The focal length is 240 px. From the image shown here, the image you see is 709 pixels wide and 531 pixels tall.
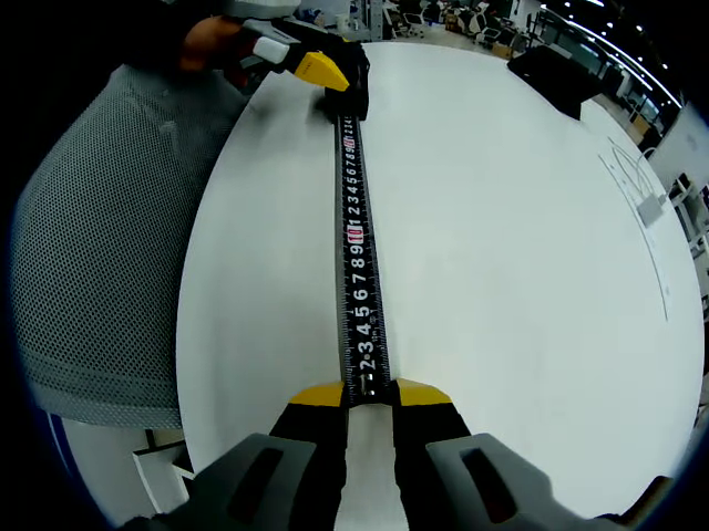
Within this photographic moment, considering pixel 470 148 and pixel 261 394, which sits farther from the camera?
pixel 470 148

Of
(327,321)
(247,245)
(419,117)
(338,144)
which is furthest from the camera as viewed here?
(419,117)

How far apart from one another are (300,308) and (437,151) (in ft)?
0.590

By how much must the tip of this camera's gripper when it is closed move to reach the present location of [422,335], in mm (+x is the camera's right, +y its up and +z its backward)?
(31, 23, -8)

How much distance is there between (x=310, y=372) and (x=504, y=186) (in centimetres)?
21.4

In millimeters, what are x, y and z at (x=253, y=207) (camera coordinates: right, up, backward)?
(-93, 54, -177)

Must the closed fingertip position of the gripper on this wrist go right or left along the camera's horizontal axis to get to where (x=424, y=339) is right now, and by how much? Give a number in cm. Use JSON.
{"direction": "right", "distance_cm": 3.2}

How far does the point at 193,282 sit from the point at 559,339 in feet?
0.946

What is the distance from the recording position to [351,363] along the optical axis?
0.384 ft

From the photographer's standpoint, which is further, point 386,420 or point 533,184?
point 533,184

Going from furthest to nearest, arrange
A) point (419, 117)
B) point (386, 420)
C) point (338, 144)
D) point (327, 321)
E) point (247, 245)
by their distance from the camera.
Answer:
point (419, 117) > point (338, 144) > point (247, 245) > point (327, 321) > point (386, 420)

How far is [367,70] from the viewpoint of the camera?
172 mm

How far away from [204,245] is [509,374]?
0.251 metres

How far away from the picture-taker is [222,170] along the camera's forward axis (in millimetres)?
202

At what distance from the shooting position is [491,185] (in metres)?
0.174

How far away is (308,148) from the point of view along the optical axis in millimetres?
201

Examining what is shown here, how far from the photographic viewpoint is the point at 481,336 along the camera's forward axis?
13.1 cm

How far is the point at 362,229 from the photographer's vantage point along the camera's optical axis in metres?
0.151

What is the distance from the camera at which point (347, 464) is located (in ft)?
0.348

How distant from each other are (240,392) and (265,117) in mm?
303

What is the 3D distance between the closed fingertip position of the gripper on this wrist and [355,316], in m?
0.038

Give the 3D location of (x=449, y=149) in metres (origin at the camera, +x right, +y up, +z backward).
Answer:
(0.081, 0.116, -0.192)

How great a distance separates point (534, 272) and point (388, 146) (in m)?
0.166

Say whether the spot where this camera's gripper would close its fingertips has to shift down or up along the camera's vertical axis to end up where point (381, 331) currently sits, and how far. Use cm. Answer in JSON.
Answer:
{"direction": "up", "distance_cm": 2.9}

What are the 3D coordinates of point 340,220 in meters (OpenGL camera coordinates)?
(-0.015, 0.034, -0.154)

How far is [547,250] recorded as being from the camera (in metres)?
0.150

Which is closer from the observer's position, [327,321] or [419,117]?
[327,321]
